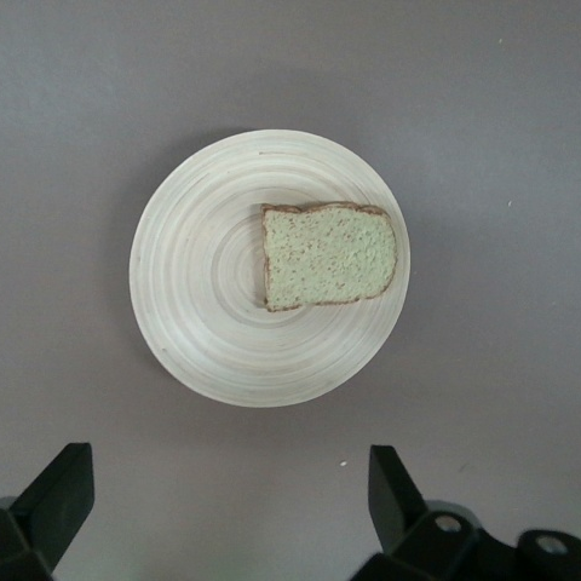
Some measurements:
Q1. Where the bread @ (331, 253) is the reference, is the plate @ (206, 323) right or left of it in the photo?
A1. left

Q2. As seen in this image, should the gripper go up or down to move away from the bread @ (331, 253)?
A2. down

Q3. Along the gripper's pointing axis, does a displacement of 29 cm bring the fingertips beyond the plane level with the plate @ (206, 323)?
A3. no

